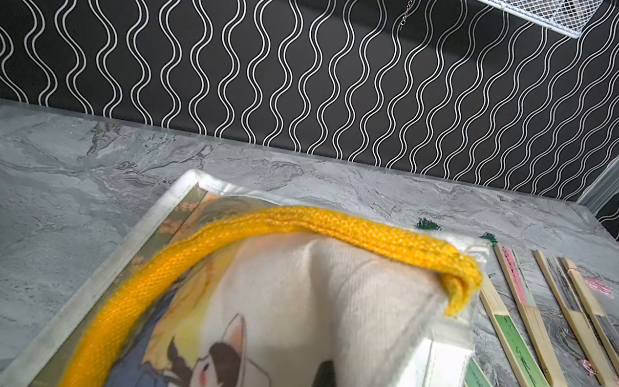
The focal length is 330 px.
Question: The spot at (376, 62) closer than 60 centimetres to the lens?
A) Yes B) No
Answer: A)

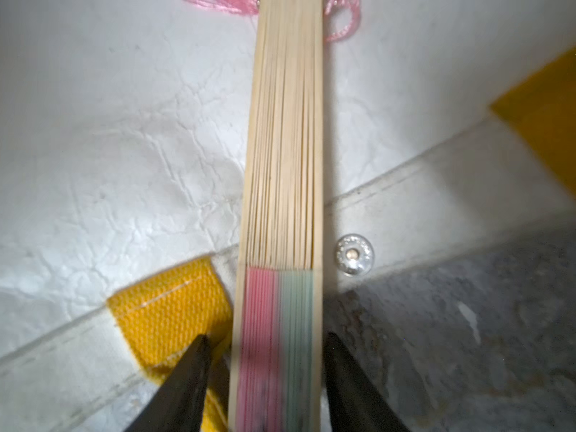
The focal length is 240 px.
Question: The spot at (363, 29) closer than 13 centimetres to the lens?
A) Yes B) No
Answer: A)

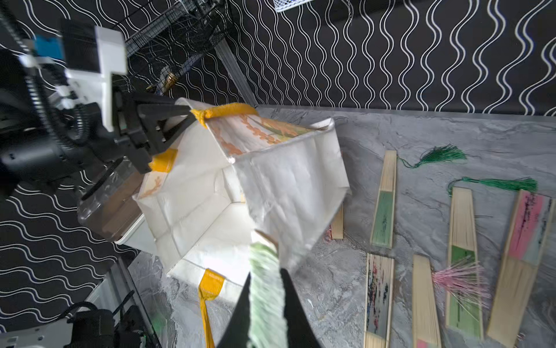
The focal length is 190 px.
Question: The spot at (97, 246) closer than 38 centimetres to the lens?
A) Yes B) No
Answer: B)

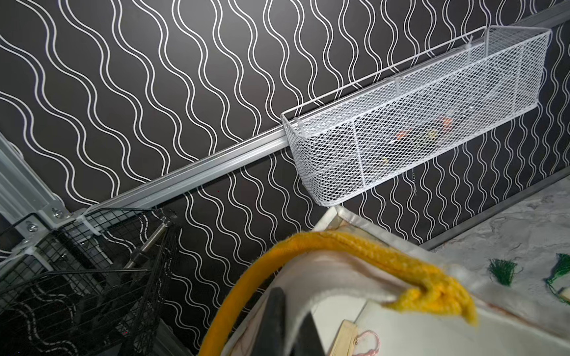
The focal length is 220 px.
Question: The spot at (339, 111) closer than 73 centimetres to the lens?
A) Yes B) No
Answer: A)

